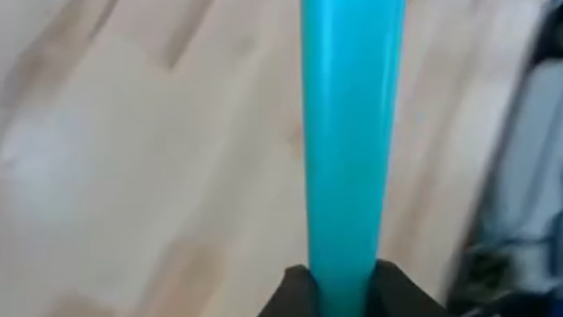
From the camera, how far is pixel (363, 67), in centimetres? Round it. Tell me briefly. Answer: Seen from the camera, pixel (363, 67) lies at a depth of 8 centimetres.
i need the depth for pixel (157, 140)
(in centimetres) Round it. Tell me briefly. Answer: The distance from the camera to pixel (157, 140) is 28 centimetres.
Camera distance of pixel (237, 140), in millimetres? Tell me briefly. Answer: Pixel (237, 140) sits 315 millimetres from the camera.
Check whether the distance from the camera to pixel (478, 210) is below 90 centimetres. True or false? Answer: true
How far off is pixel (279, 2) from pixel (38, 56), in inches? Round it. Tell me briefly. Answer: The direct distance between pixel (38, 56) and pixel (279, 2) works out to 6 inches.
